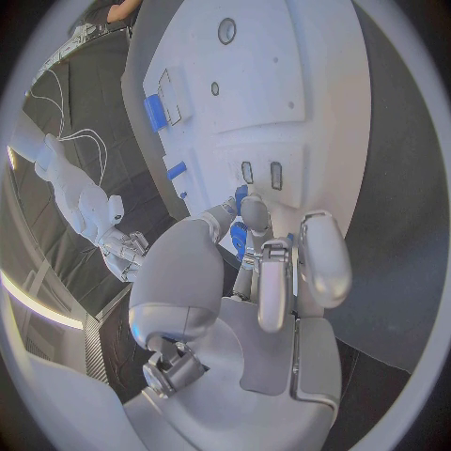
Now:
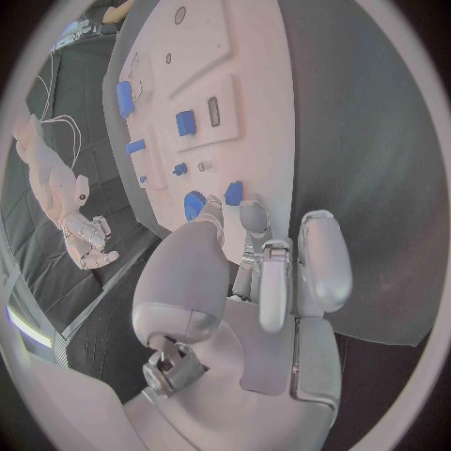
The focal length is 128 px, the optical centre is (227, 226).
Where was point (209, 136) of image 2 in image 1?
[267, 193]
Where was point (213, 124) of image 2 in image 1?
[274, 186]
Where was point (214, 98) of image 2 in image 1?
[279, 164]
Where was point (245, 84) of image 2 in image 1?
[314, 160]
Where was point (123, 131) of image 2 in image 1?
[154, 139]
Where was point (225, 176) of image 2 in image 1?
[278, 225]
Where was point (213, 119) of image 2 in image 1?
[274, 182]
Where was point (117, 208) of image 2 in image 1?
[148, 199]
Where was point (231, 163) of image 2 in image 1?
[286, 219]
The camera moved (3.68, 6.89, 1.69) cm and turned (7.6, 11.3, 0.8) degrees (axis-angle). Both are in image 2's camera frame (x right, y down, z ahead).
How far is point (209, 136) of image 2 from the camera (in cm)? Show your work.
In image 1: (267, 193)
Lens distortion: too large to triangulate
Depth ≈ 12.8 cm
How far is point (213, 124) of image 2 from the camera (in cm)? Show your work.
In image 1: (274, 186)
Lens distortion: too large to triangulate
Depth ≈ 11.7 cm
